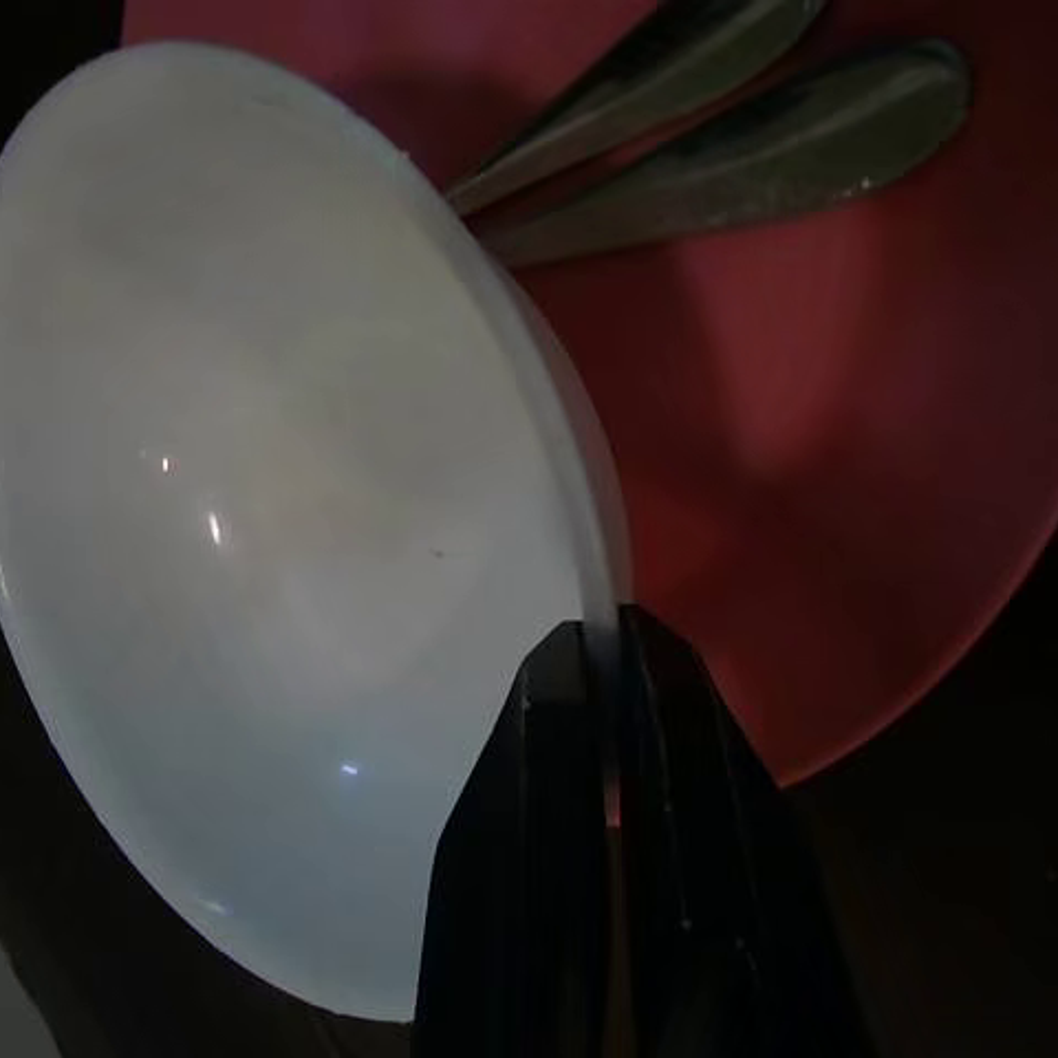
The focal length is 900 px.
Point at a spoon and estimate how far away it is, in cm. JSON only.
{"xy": [783, 170], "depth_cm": 13.0}
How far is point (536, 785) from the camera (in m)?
0.08
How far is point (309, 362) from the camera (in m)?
0.16
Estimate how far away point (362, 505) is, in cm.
17.0
